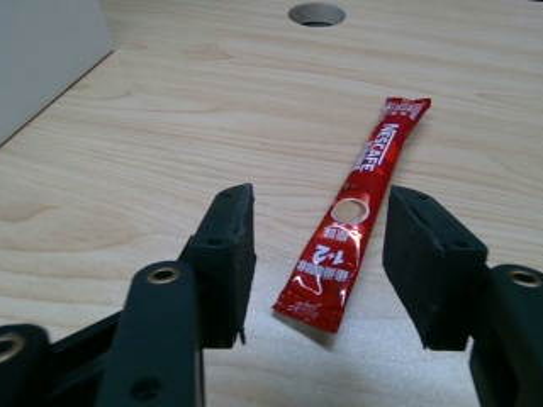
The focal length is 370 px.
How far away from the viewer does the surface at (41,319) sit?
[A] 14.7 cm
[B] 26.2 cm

[A] 14.7 cm

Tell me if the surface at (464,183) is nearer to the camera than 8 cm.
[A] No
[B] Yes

[A] No

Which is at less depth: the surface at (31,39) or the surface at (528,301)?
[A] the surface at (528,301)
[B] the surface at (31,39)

[A] the surface at (528,301)

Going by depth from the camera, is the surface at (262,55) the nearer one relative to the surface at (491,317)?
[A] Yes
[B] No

[B] No

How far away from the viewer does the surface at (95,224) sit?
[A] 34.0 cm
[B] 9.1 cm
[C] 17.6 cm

[C] 17.6 cm

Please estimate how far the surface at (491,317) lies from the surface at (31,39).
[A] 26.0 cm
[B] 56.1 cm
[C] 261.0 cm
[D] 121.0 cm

[A] 26.0 cm

